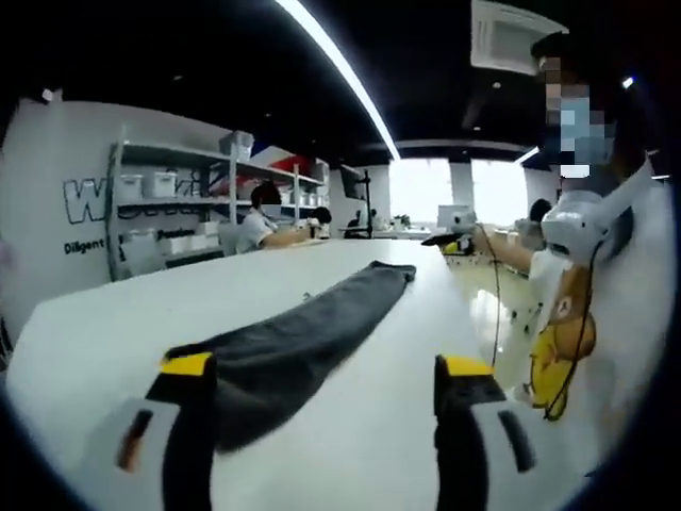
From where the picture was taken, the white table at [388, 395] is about 200 millimetres away.
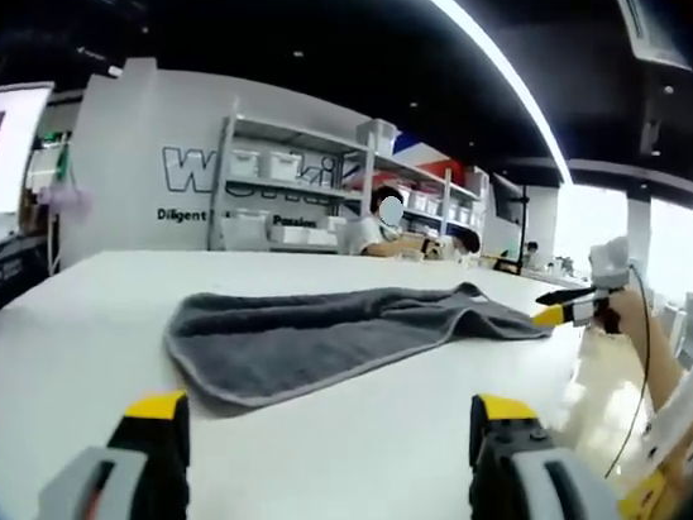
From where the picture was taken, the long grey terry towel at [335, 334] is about 331 millimetres away.
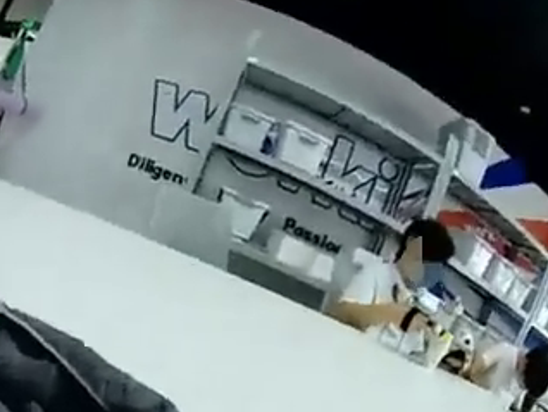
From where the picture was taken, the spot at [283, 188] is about 2808 millimetres away.
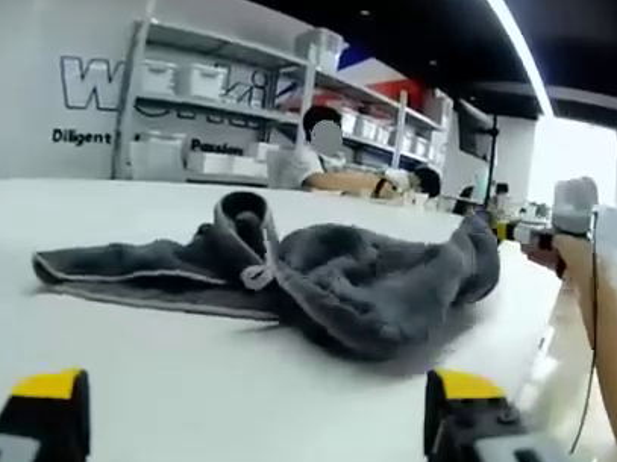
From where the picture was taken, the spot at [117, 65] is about 2064 millimetres away.
